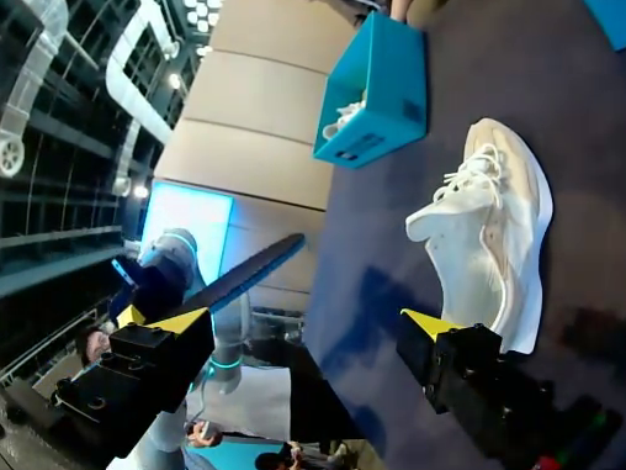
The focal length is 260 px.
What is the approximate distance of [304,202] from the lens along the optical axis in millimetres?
2121

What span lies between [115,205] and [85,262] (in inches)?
70.88

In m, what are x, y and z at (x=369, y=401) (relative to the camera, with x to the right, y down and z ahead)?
(0.121, 0.356, 0.464)

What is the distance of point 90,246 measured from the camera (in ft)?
15.831

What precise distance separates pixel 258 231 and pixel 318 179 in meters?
0.680

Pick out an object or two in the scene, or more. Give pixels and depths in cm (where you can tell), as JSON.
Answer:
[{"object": "insole", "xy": [252, 269]}, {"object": "shoe", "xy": [494, 226], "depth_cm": 18.5}]

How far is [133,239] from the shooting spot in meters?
5.852

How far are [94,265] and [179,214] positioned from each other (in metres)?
5.812

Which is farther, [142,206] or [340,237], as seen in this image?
[142,206]

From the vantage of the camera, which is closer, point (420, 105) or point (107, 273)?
point (420, 105)

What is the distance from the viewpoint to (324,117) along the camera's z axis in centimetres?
75.9

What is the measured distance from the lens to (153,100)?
5.167m

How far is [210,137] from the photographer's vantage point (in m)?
1.995

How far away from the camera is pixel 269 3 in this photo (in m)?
1.785

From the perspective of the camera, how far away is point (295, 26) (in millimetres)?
1962

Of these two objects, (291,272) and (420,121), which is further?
(291,272)

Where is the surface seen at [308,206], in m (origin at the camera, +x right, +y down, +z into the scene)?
(-0.035, -0.233, 2.129)

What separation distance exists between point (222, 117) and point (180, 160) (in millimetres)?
564
